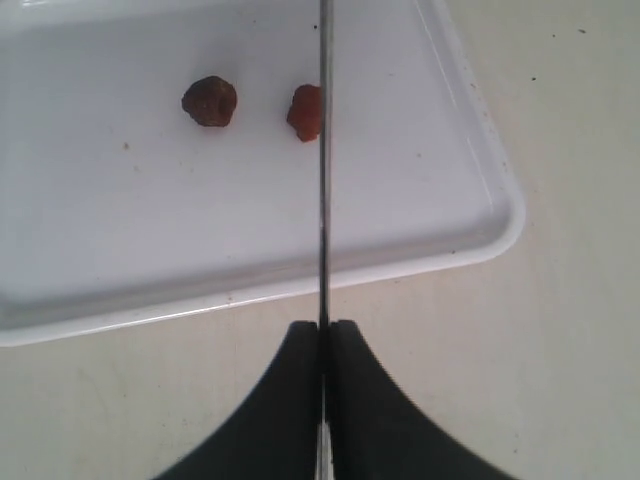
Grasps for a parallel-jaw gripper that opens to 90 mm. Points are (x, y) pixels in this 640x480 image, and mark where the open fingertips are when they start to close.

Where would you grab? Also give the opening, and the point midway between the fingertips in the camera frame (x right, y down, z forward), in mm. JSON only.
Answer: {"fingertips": [[162, 120], [260, 104]], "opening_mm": 48, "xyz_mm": [-52, -54, 244]}

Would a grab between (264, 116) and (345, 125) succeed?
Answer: Yes

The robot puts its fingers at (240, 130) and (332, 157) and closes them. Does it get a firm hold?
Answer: No

